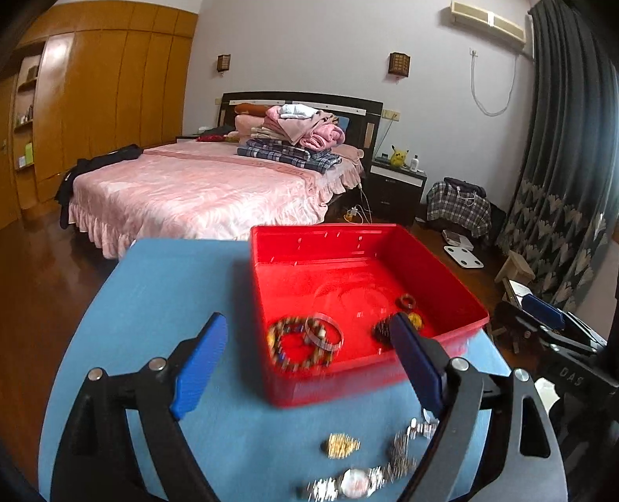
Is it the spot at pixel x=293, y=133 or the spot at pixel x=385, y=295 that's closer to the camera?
That's the spot at pixel x=385, y=295.
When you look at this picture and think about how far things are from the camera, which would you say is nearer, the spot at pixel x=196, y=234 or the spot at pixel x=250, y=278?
The spot at pixel x=250, y=278, I think.
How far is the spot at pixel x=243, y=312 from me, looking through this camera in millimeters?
The spot at pixel x=243, y=312 sits about 277 millimetres away.
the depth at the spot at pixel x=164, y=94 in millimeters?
I'd say 2378 millimetres.
